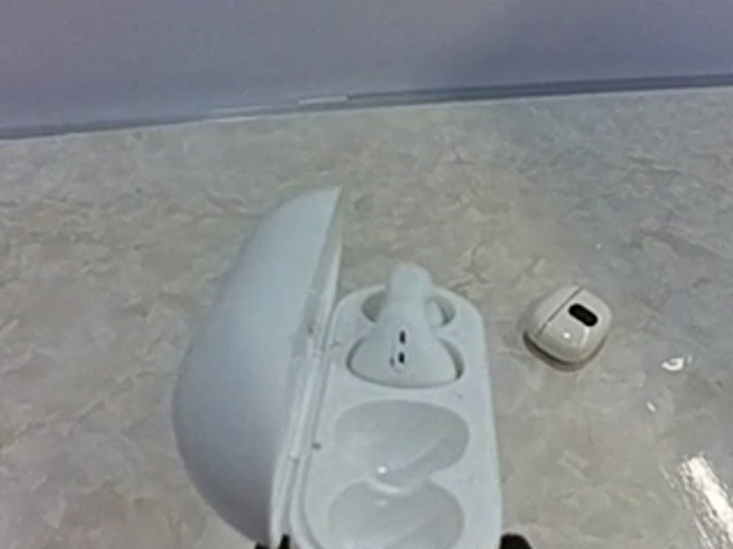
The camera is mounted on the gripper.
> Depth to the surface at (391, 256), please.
about 52.3 cm
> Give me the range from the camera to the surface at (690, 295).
about 51.7 cm
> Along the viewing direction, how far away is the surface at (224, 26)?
about 60.4 cm
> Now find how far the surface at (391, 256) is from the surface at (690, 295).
about 21.1 cm
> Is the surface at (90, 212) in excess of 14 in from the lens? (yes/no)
yes
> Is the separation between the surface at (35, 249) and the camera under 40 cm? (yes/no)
no
